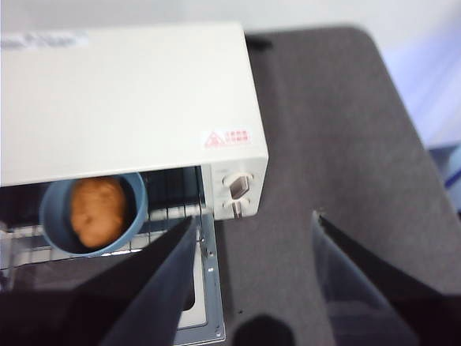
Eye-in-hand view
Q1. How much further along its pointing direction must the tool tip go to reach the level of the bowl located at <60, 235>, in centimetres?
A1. 22.7

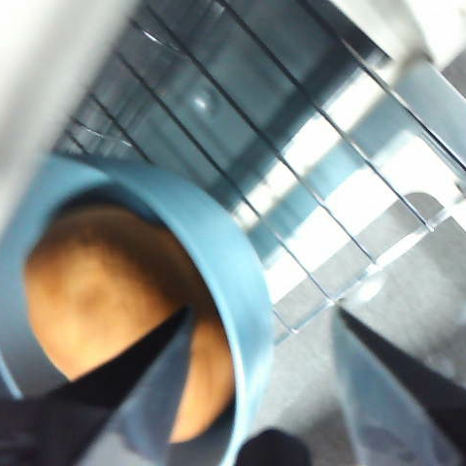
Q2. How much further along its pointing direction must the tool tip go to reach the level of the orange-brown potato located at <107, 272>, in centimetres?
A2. 0.8

